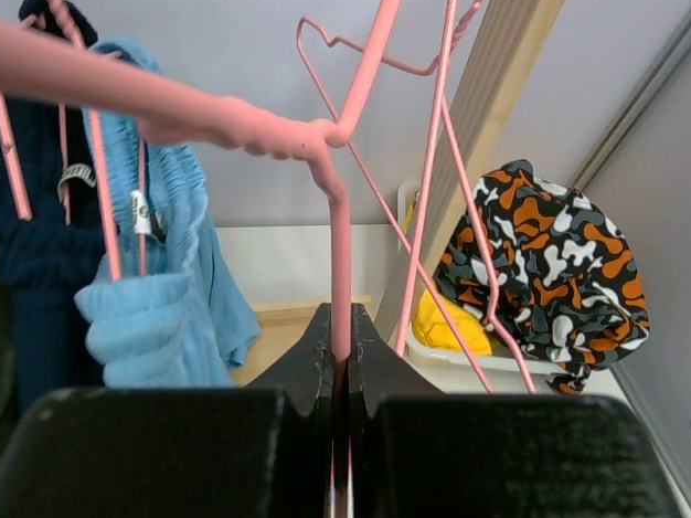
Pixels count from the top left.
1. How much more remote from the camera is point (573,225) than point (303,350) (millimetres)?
526mm
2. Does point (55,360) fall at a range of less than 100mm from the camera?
No
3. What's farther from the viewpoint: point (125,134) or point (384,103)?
Point (384,103)
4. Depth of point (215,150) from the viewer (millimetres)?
649mm
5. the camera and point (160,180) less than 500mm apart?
Yes
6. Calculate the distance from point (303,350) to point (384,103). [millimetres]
599mm
